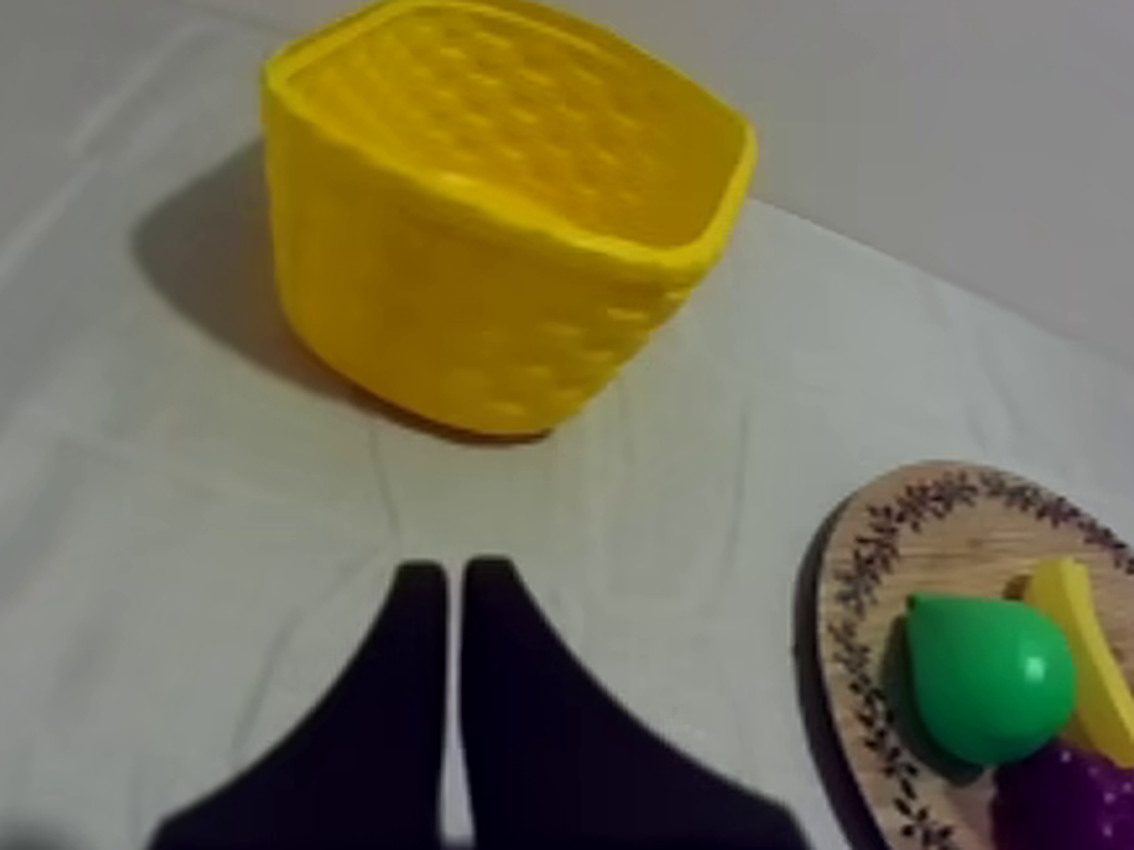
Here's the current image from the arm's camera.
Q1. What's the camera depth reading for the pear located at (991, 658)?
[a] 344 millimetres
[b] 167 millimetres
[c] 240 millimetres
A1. [a]

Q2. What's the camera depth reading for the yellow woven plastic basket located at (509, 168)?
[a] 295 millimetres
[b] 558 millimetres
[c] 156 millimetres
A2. [b]

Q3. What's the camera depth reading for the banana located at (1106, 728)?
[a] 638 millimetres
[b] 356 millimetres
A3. [b]

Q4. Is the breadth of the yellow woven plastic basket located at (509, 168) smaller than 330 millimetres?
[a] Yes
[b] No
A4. [a]

